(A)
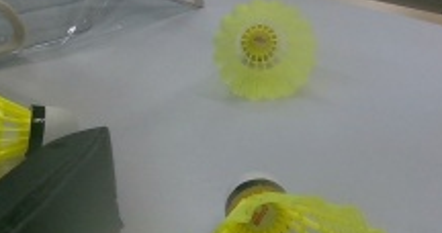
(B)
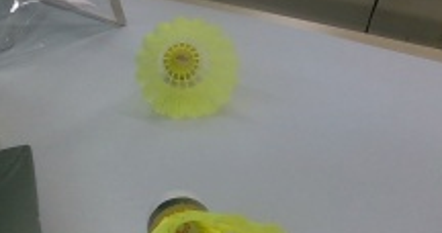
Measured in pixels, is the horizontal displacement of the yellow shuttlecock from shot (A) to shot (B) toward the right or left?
left

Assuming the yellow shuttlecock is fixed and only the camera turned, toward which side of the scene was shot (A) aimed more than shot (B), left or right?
left

